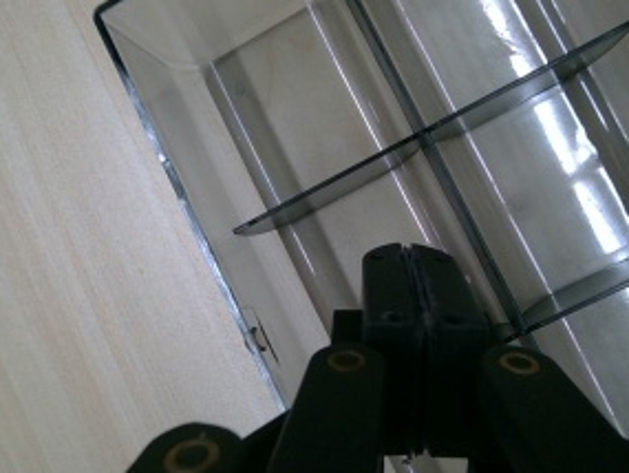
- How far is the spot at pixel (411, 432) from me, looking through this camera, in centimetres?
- 7.8 centimetres.
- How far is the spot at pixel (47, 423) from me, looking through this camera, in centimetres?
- 17.9 centimetres.
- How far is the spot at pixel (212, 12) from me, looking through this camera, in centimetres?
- 16.7 centimetres.
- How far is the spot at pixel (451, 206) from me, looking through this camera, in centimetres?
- 14.8 centimetres.
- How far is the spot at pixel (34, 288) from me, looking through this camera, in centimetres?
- 18.2 centimetres.
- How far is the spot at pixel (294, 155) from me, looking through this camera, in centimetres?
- 16.0 centimetres.
